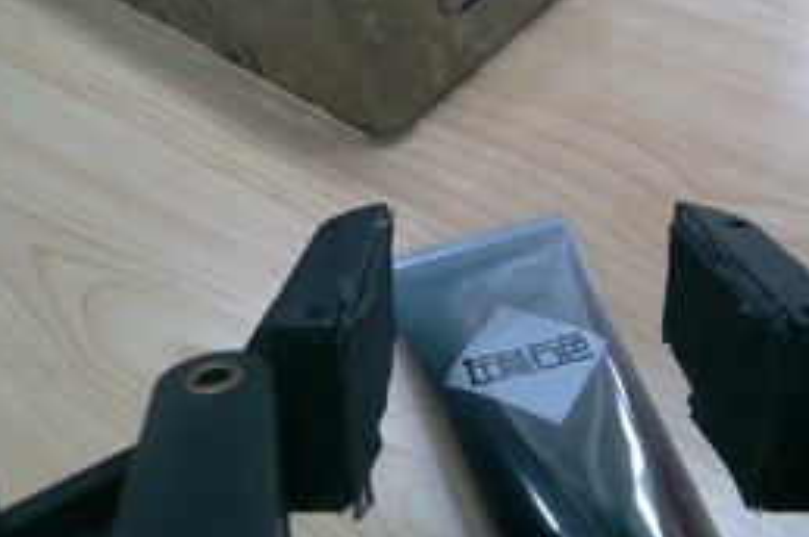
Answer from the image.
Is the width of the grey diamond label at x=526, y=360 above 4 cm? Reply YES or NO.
NO
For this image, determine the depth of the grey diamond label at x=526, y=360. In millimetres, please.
154 mm
